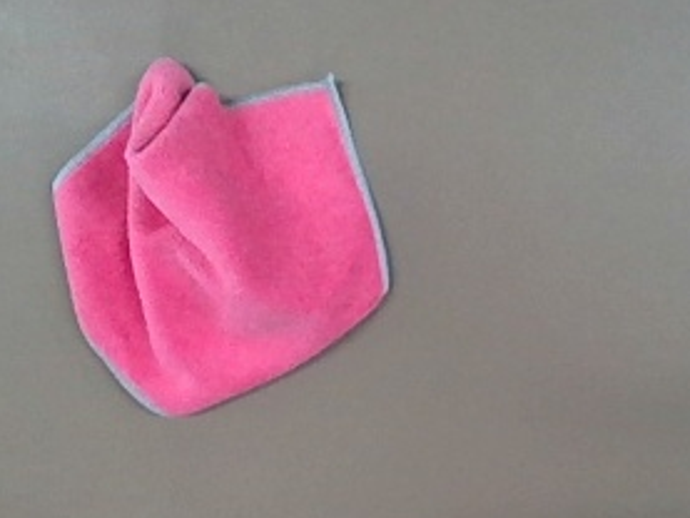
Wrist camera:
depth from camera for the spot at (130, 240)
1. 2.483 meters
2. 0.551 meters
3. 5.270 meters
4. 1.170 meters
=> 2. 0.551 meters
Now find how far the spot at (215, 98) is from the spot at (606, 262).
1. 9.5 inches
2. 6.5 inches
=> 1. 9.5 inches
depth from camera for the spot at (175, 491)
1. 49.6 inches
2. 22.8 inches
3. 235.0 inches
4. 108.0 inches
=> 2. 22.8 inches
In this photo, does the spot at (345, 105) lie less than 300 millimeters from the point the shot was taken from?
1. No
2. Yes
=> 1. No
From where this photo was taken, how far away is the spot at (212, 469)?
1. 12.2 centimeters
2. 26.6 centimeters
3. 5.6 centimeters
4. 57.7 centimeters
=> 4. 57.7 centimeters
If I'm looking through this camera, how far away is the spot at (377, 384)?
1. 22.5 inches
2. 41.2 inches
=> 1. 22.5 inches
